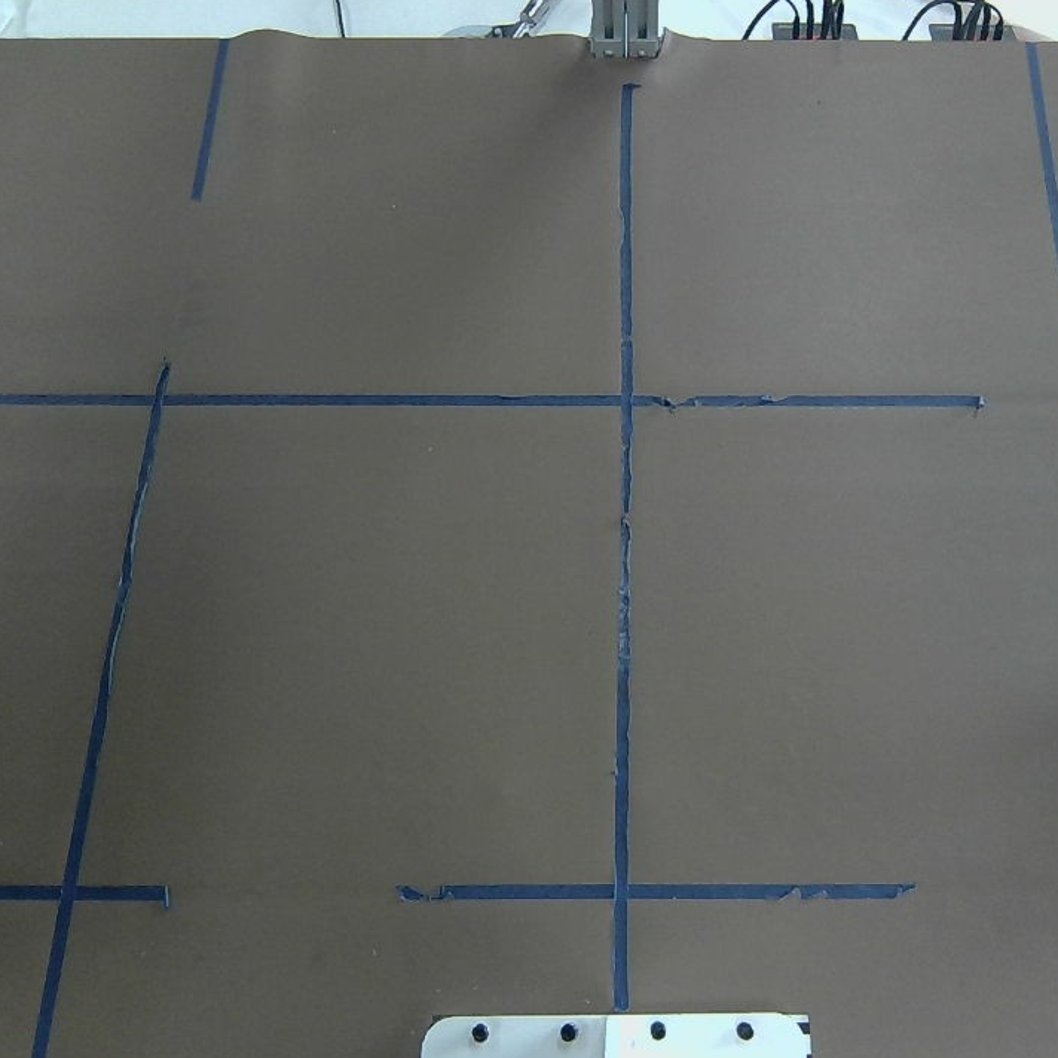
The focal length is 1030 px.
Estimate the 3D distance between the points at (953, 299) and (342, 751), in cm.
65.3
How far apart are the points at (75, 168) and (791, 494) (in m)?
0.745
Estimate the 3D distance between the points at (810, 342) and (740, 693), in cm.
32.5
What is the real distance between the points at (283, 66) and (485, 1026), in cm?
89.3
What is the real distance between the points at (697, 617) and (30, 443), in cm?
59.2
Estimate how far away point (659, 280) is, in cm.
94.4
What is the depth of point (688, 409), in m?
0.896
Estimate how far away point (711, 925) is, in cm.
74.7
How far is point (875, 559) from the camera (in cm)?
85.2
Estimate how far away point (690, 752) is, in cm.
79.3
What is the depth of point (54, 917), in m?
0.745
